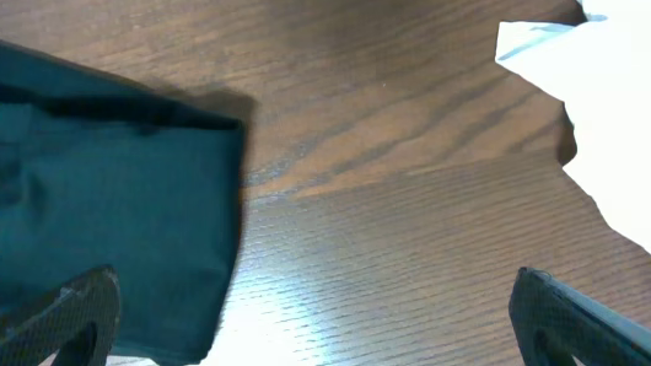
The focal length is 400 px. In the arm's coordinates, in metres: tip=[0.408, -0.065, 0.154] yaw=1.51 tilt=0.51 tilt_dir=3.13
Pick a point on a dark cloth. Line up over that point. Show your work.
Dark cloth: pixel (84, 171)
Where the gripper would land: (321, 227)
Gap right in the image ≈ -0.145 m
Gap up in the image ≈ 0.034 m
Image right, in the arm's axes = (cos(yaw), sin(yaw)) = (cos(1.51), sin(1.51)) = (0.061, 0.998)
Image up, in the arm's axes = (-sin(yaw), cos(yaw)) = (-0.998, 0.061)
Move = gap right · image right + gap up · image up = -0.145 · (0.061, 0.998) + 0.034 · (-0.998, 0.061) = (-0.043, -0.143) m
New position = tip + move = (0.408, -0.065) + (-0.043, -0.143) = (0.365, -0.208) m
Distance to move = √((-0.043)² + (-0.143)²) = 0.149 m
Lined up before the move (within 0.02 m)? 0.149 ≥ 0.02, so no
